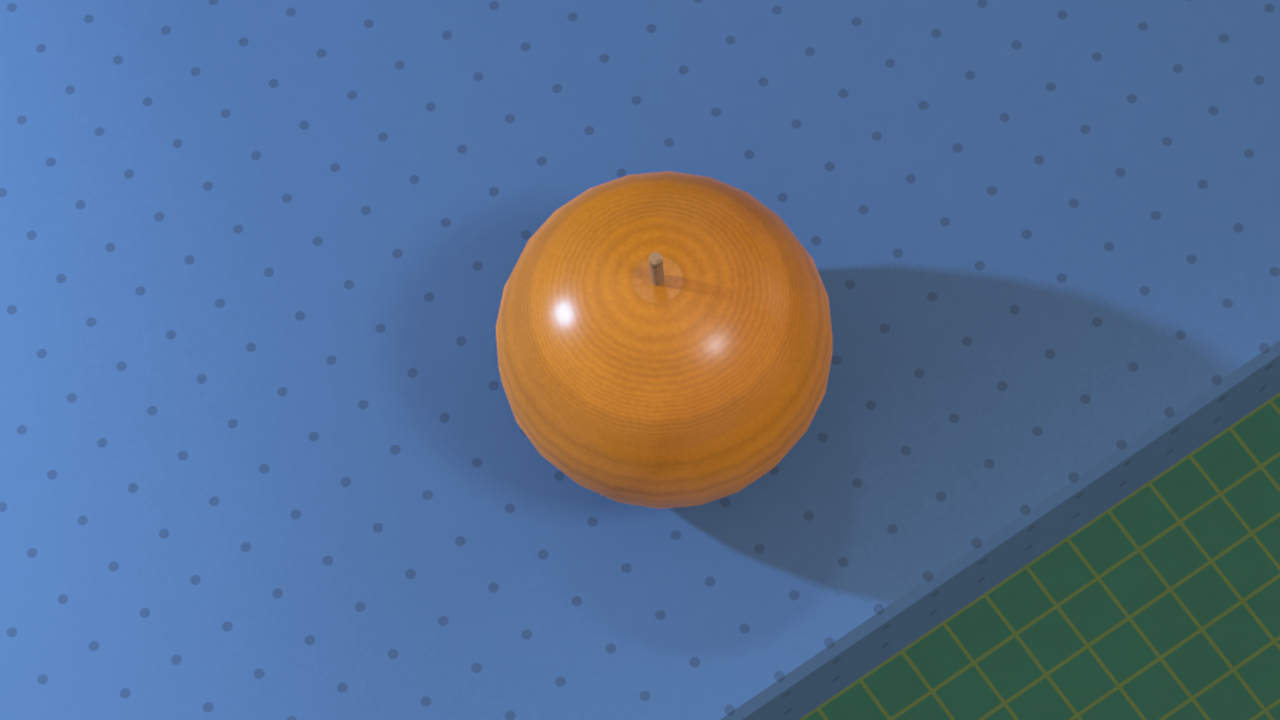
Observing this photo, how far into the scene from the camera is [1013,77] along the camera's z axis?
79.3 centimetres

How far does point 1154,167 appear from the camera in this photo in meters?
0.784

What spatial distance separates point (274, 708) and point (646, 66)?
155mm

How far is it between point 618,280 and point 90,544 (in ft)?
0.415

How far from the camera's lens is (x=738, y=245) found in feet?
2.366

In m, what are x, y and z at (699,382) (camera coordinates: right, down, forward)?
(0.011, 0.004, 0.713)

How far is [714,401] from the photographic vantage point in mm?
715

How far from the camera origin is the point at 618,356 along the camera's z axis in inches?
28.08

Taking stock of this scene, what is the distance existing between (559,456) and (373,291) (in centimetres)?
7.2

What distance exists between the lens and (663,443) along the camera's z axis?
717mm

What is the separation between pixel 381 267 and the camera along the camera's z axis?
0.784m

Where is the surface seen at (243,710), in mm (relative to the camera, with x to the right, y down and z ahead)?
(-77, 68, 751)

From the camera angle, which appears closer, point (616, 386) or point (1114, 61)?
point (616, 386)

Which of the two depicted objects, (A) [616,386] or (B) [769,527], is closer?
(A) [616,386]

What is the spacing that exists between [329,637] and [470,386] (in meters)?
0.059

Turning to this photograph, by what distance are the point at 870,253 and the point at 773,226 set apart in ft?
0.177

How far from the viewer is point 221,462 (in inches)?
30.32

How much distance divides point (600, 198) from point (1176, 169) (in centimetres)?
12.8

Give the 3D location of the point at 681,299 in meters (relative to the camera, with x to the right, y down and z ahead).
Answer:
(0.008, -0.011, 0.714)

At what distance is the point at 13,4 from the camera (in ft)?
2.658
